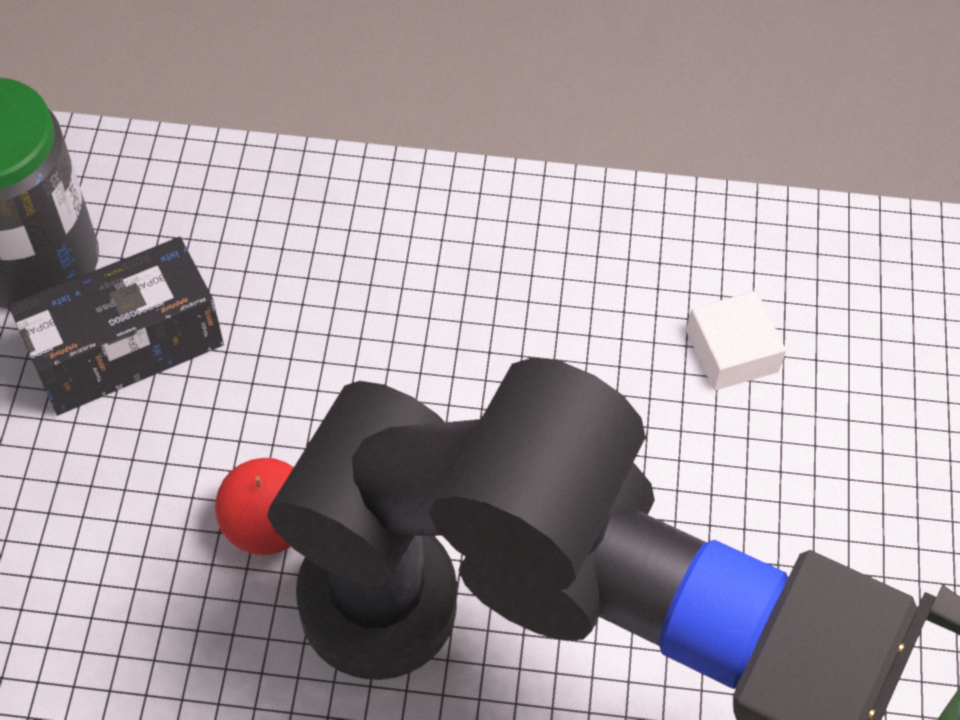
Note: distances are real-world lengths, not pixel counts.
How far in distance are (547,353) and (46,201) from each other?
340mm

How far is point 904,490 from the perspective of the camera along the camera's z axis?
1035mm

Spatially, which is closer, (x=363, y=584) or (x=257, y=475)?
(x=363, y=584)

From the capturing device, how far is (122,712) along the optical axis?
95.3 centimetres

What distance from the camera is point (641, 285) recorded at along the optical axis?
111.4cm

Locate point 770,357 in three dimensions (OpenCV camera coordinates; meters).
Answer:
(0.190, -0.002, 1.055)

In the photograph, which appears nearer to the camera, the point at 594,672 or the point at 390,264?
the point at 594,672

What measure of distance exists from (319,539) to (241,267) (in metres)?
0.34

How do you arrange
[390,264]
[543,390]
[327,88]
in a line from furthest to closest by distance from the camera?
1. [327,88]
2. [390,264]
3. [543,390]

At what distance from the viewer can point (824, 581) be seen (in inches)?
29.96

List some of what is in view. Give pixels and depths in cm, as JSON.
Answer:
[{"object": "box", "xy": [118, 325], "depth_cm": 102.2}]

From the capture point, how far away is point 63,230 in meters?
1.04

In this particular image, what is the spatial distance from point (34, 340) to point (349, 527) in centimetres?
32.4

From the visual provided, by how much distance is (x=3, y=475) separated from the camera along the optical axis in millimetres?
1032

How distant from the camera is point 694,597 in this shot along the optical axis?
0.76 m

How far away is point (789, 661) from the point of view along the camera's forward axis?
2.460 ft

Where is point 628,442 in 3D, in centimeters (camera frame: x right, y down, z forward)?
(6.8, 3.8, 73.3)

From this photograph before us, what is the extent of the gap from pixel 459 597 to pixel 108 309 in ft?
0.95
